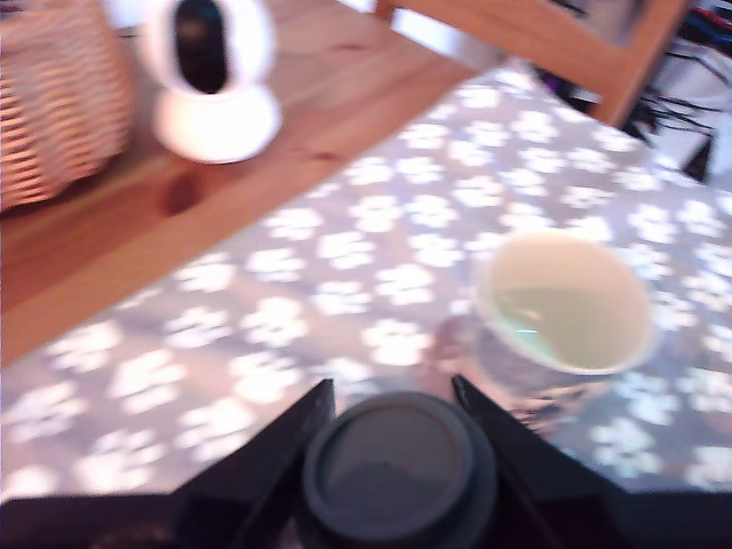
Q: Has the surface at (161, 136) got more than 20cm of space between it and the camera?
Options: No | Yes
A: Yes
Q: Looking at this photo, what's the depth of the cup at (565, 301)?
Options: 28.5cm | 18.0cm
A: 28.5cm
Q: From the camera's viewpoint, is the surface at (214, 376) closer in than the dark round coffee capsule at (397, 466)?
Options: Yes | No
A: No
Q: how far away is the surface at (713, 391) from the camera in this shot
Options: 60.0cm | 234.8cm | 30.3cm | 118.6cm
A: 30.3cm
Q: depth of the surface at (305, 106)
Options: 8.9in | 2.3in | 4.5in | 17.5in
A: 17.5in
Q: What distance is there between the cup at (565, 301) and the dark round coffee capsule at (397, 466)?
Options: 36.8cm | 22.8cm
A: 22.8cm
